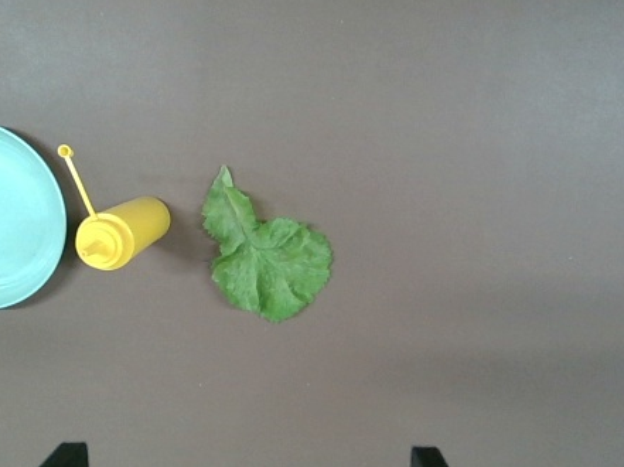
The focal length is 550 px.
Because of the yellow squeeze bottle at (120, 234), which side of the frame is the safe lane, left or right?
right
Trimming the picture from its right side, which would disappear sooner: the yellow squeeze bottle at (120, 234) or the green lettuce leaf?
the green lettuce leaf
